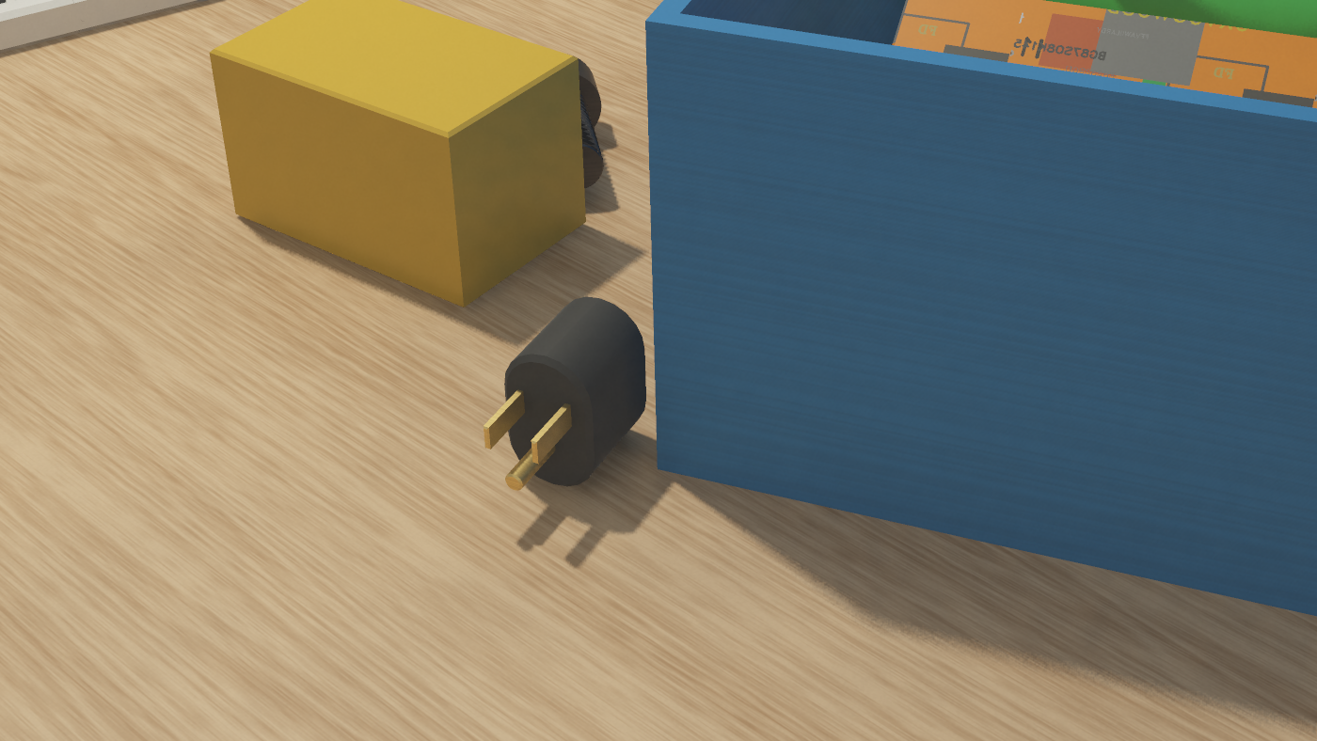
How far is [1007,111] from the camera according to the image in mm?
411

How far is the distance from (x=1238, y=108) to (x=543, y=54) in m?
0.226

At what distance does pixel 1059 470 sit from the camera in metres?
0.456

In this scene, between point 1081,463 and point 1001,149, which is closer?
point 1001,149

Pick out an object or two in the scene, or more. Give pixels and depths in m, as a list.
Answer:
- charger (572, 394): 0.475 m

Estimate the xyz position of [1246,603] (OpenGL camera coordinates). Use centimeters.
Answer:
(13.1, -5.2, -45.6)

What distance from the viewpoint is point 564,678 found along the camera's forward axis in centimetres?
44.1

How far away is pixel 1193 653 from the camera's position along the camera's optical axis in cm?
44.3

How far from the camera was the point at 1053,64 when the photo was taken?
490 millimetres

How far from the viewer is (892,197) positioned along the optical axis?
43.2 centimetres

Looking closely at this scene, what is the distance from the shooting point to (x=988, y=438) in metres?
0.458

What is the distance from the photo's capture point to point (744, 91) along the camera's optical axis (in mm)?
431

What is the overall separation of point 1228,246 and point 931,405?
0.079 meters

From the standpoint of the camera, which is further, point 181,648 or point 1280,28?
point 1280,28

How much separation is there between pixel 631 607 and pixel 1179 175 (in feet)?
0.501

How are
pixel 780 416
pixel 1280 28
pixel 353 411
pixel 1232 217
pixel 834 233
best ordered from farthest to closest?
pixel 1280 28, pixel 353 411, pixel 780 416, pixel 834 233, pixel 1232 217

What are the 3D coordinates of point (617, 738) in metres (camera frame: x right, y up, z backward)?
(-0.009, -0.077, -0.426)

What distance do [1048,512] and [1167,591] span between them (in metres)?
0.032
